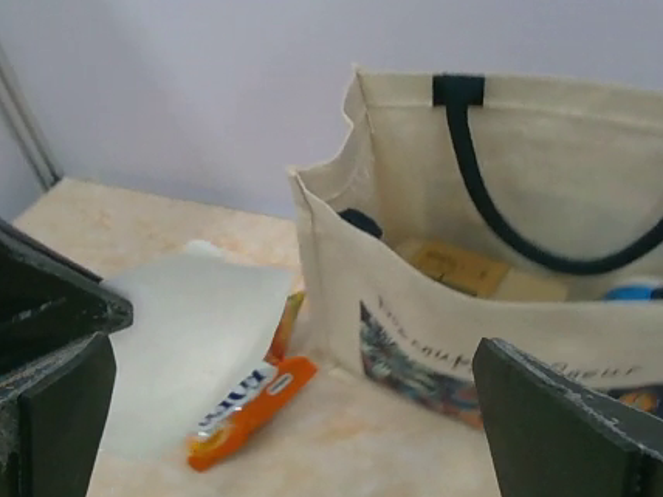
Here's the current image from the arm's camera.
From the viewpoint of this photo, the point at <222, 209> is 0.797m away.
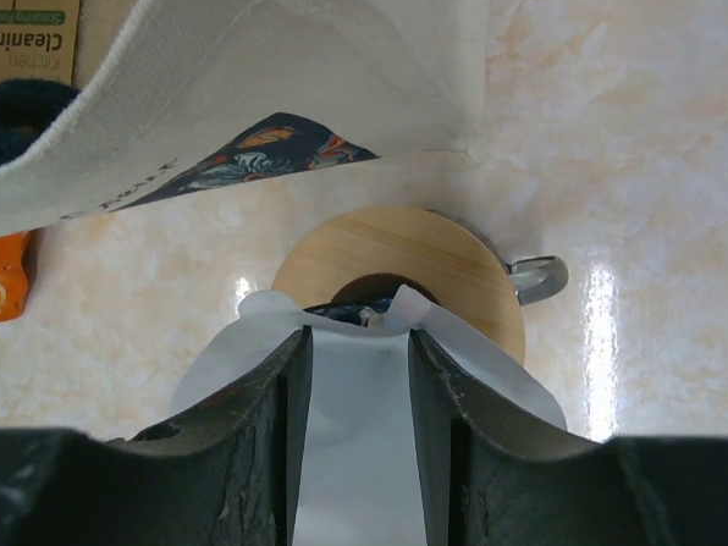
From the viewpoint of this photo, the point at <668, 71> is 0.263m away.
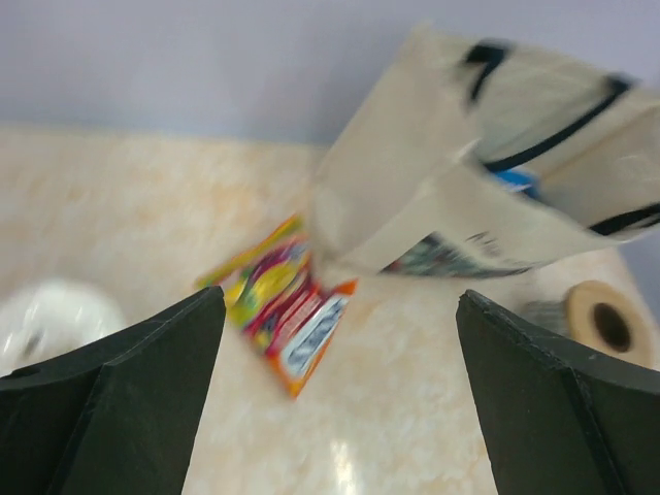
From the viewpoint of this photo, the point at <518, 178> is 0.526m away.
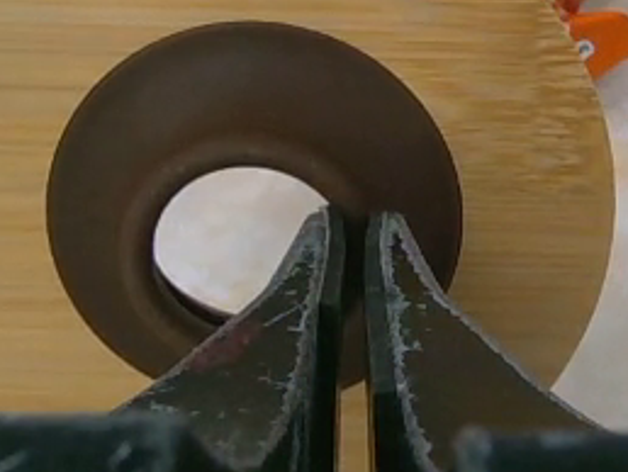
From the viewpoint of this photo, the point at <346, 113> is 0.149m away.
